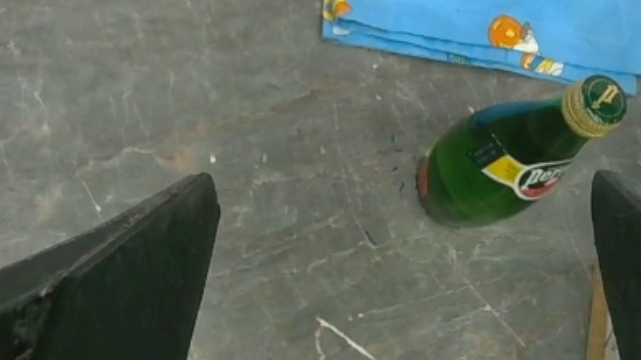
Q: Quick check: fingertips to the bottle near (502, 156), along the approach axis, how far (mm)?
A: About 118 mm.
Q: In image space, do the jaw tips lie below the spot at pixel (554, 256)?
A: No.
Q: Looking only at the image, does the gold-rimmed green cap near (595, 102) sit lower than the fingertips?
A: No.
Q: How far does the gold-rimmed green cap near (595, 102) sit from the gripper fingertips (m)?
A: About 0.168 m.
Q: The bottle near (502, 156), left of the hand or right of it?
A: Right.
